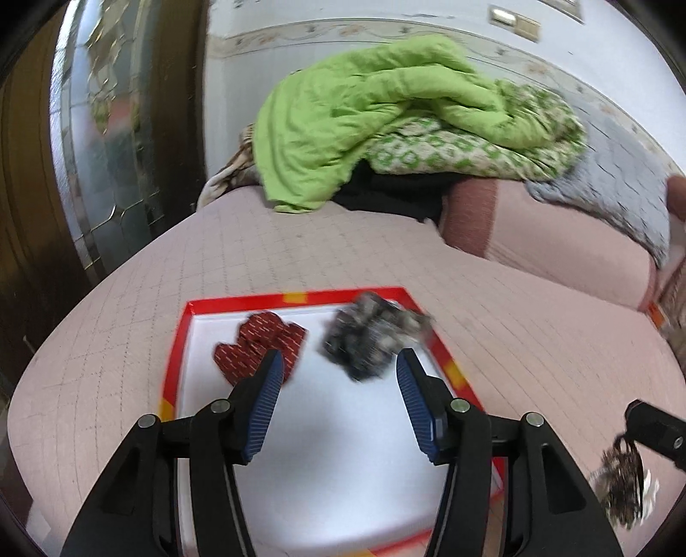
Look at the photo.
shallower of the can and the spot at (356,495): Can not visible
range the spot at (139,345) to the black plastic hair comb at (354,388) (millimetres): No black plastic hair comb in view
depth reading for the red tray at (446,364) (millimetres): 242
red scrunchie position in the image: (257,347)
